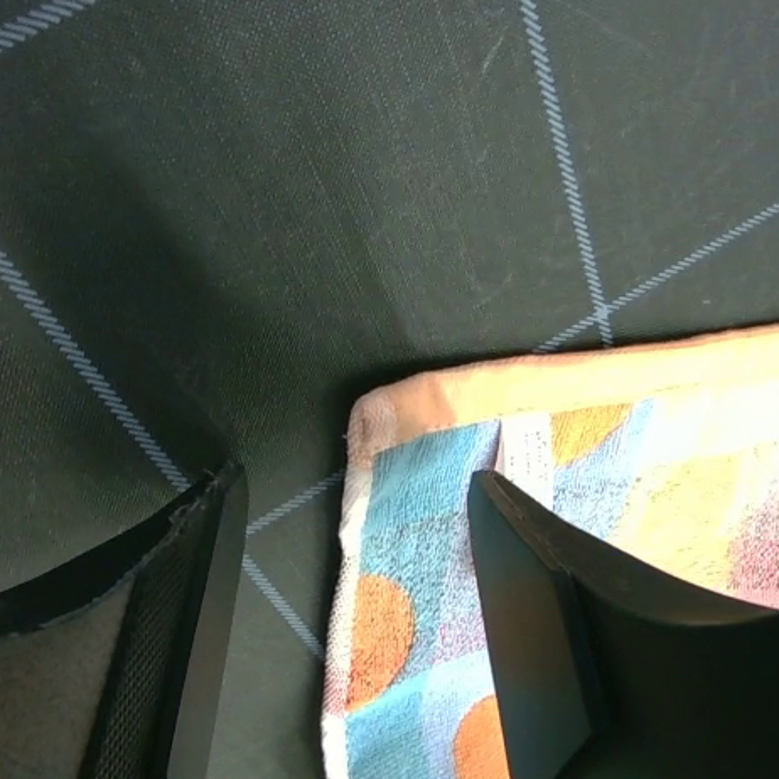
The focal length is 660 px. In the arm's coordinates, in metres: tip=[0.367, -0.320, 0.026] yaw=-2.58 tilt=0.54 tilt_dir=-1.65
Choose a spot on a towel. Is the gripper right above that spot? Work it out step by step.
Towel: at (737, 461)
Where the gripper would land: (349, 468)
Error right in the image ≈ 0.133 m
Error up in the image ≈ -0.028 m
Image right, in the arm's axes = (cos(yaw), sin(yaw)) = (cos(-2.58), sin(-2.58)) = (-0.846, -0.533)
Image up, in the arm's axes = (-sin(yaw), cos(yaw)) = (0.533, -0.846)
Move = error right × image right + error up × image up = 0.133 × (-0.846, -0.533) + (-0.028) × (0.533, -0.846) = (-0.127, -0.047) m
Goal = tip + move = (0.367, -0.320) + (-0.127, -0.047) = (0.240, -0.367) m
Distance to move = √((-0.127)² + (-0.047)²) = 0.135 m
Lined up (within 0.02 m)? 0.135 ≥ 0.02, so no
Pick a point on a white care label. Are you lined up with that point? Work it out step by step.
White care label: at (525, 449)
Where the gripper would land: (349, 468)
Error right in the image ≈ 0.048 m
Error up in the image ≈ -0.004 m
Image right, in the arm's axes = (cos(yaw), sin(yaw)) = (cos(-2.58), sin(-2.58)) = (-0.846, -0.533)
Image up, in the arm's axes = (-sin(yaw), cos(yaw)) = (0.533, -0.846)
Move = error right × image right + error up × image up = 0.048 × (-0.846, -0.533) + (-0.004) × (0.533, -0.846) = (-0.043, -0.022) m
Goal = tip + move = (0.367, -0.320) + (-0.043, -0.022) = (0.324, -0.342) m
Distance to move = √((-0.043)² + (-0.022)²) = 0.048 m
Lined up (within 0.02 m)? 0.048 ≥ 0.02, so no
